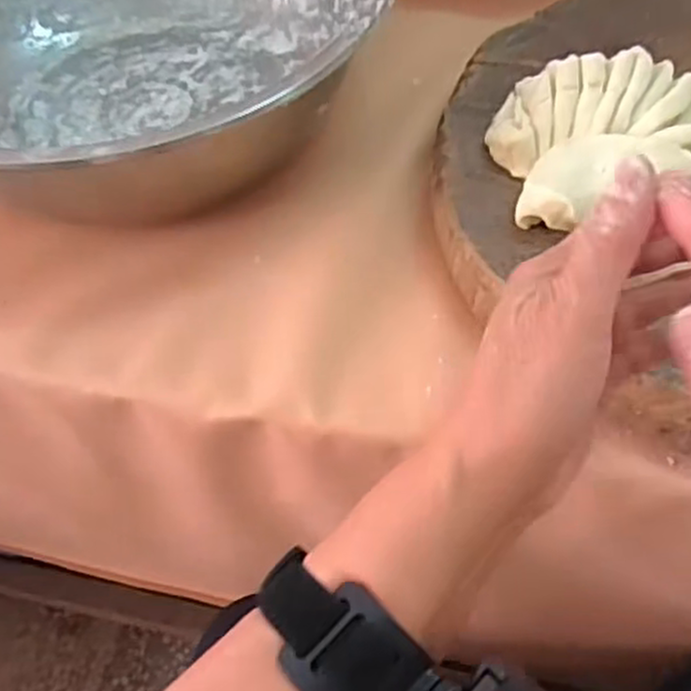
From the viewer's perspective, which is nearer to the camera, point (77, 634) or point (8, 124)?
point (8, 124)

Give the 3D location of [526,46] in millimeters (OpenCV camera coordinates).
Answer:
(114, -188, 489)

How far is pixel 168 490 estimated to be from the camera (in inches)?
19.21

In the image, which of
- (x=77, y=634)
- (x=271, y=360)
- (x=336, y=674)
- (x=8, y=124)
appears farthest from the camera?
(x=77, y=634)

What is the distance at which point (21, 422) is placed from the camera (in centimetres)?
46.2

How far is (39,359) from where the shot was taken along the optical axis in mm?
420

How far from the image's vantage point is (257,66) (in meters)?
0.57

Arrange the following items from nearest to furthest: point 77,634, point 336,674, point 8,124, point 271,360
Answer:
point 336,674 → point 271,360 → point 8,124 → point 77,634

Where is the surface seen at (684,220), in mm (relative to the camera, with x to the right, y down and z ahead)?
(105, -38, 236)

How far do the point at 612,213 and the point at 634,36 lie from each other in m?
0.31

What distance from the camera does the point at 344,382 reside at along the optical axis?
393 millimetres

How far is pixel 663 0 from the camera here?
520mm

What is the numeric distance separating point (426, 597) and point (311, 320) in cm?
20.4

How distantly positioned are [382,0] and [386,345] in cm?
19.0

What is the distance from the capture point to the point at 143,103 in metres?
0.55

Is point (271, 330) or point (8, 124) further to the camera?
point (8, 124)

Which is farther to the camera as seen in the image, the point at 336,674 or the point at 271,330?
the point at 271,330

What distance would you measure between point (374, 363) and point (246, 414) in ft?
0.24

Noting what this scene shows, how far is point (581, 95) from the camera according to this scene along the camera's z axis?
1.374ft

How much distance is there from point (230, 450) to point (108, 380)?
7.8 centimetres

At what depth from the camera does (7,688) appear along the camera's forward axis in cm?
96.5

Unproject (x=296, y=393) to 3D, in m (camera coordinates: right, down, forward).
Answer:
(-0.026, 0.026, 0.391)

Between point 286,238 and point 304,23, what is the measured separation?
0.649 feet
